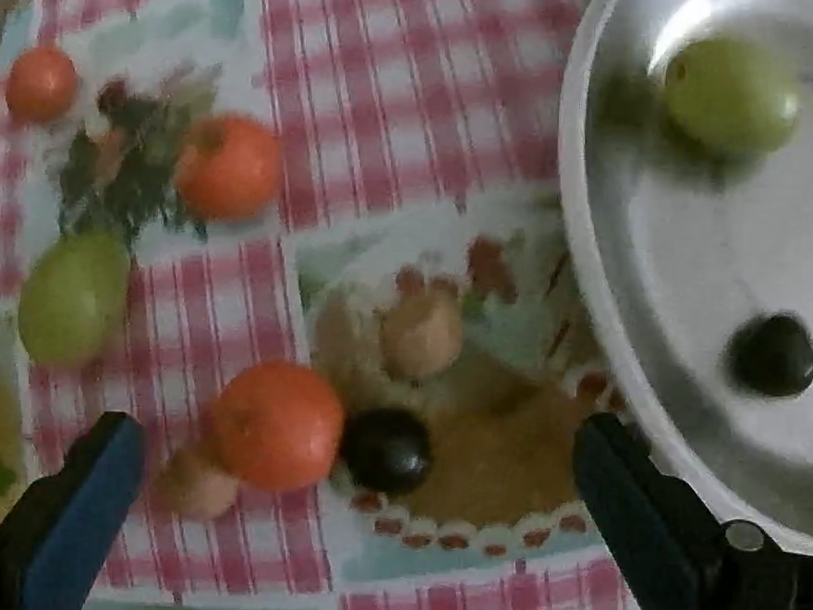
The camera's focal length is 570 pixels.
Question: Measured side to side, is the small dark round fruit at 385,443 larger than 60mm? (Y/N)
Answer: N

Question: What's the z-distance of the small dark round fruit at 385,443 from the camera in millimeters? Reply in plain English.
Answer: It's 154mm away.

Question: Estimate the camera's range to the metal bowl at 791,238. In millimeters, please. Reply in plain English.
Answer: 154mm, roughly.

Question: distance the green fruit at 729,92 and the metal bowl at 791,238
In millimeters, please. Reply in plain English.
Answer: It's about 59mm.

